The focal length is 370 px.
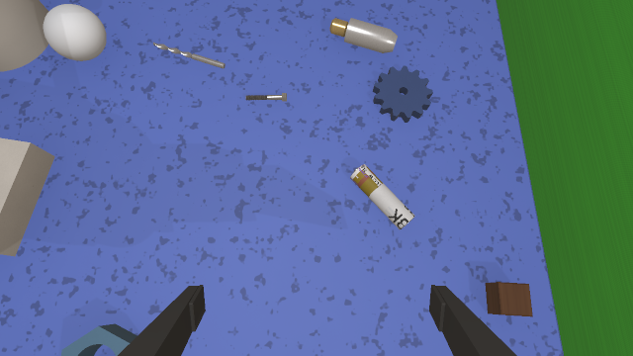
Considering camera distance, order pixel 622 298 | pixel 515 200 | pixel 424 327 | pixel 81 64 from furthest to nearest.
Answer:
1. pixel 622 298
2. pixel 81 64
3. pixel 515 200
4. pixel 424 327

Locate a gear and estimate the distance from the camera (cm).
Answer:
(398, 101), 28.0 cm

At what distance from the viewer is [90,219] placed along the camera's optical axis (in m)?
0.255

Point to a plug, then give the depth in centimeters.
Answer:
(365, 35), 28.8 centimeters

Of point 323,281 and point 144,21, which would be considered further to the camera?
point 144,21

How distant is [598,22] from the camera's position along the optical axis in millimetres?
385

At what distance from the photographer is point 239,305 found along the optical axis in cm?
24.0

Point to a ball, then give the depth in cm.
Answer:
(74, 32), 26.1 cm

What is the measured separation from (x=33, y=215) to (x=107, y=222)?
0.051 metres

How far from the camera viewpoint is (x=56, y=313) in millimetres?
236

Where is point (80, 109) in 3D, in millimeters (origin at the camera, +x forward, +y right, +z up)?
(280, -179, 52)

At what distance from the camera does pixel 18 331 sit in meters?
0.232

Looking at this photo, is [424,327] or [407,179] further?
[407,179]

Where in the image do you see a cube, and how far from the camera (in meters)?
(508, 299), 0.227 meters

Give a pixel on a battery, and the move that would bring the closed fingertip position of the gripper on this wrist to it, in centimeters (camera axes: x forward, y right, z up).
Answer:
(382, 197), offset (7.0, 4.4, 4.5)

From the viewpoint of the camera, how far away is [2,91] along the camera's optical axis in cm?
28.3

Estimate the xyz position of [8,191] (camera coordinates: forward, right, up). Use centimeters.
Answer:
(23.4, -19.4, -0.8)

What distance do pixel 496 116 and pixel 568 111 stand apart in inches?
8.31

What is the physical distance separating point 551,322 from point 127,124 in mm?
327

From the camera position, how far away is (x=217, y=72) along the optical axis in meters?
0.293

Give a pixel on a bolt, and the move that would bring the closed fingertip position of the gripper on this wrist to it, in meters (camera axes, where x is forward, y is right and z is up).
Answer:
(267, 97), offset (0.102, -0.038, 0.120)

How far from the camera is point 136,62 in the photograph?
294 mm

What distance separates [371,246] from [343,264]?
23 mm
